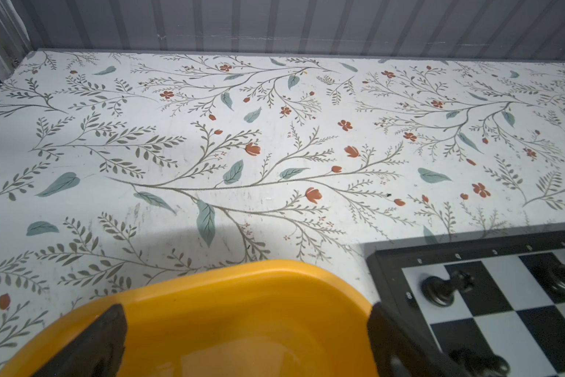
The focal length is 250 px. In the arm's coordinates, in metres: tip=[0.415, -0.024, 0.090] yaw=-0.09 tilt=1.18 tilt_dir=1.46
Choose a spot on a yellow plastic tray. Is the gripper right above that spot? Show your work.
Yellow plastic tray: at (260, 327)
Where the gripper would land: (239, 349)
Error right in the image: about 0.013 m
Error up in the image: about 0.010 m
Image right, in the arm's axes = (cos(yaw), sin(yaw)) = (cos(-0.09), sin(-0.09)) = (0.996, -0.090)
Image up, in the arm's axes = (-sin(yaw), cos(yaw)) = (0.090, 0.996)
Move = error right * image right + error up * image up = 0.013 * (0.996, -0.090) + 0.010 * (0.090, 0.996) = (0.014, 0.009) m
Goal = tip + move = (0.415, -0.024) + (0.014, 0.009) = (0.429, -0.015) m
Length of the move = sqrt(0.014^2 + 0.009^2) = 0.017 m
Lined up (within 0.02 m)? 0.017 < 0.02, so yes
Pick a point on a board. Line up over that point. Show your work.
Board: at (526, 323)
Where the gripper would land: (239, 349)
Error right in the image: about 0.185 m
Error up in the image: about 0.011 m
Image right, in the arm's axes = (cos(yaw), sin(yaw)) = (cos(-0.09), sin(-0.09)) = (0.996, -0.090)
Image up, in the arm's axes = (-sin(yaw), cos(yaw)) = (0.090, 0.996)
Move = error right * image right + error up * image up = 0.185 * (0.996, -0.090) + 0.011 * (0.090, 0.996) = (0.185, -0.006) m
Goal = tip + move = (0.415, -0.024) + (0.185, -0.006) = (0.600, -0.030) m
Length of the move = sqrt(0.185^2 + (-0.006)^2) = 0.185 m
Lined up before moving (within 0.02 m)? 0.185 >= 0.02, so no
